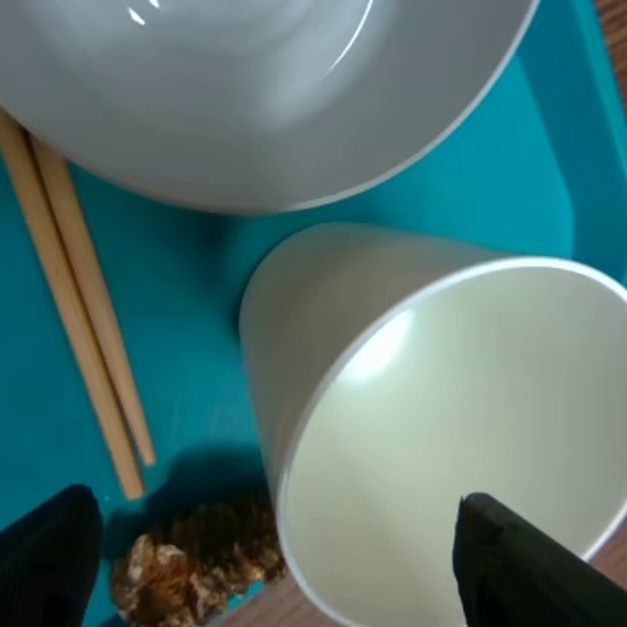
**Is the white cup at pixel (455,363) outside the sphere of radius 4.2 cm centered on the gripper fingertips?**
yes

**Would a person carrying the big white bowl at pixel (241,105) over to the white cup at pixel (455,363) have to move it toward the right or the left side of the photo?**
right

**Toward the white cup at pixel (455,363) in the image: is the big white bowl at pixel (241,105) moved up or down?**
down

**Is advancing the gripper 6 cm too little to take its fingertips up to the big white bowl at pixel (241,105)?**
yes

